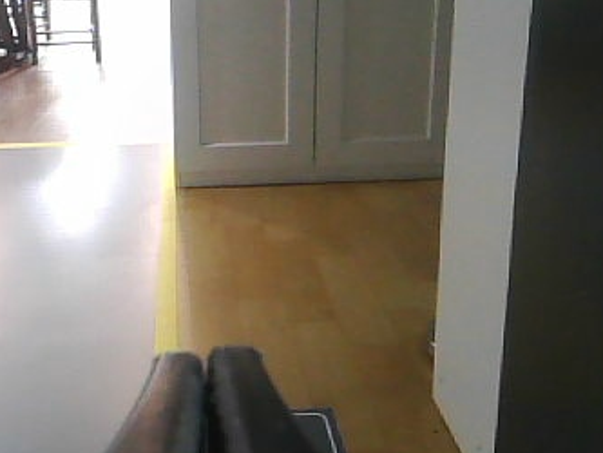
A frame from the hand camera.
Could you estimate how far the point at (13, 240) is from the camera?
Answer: 246.9 cm from the camera.
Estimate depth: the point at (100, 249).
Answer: The point at (100, 249) sits about 241.8 cm away.
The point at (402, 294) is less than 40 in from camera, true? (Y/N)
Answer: N
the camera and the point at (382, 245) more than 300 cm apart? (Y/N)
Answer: N
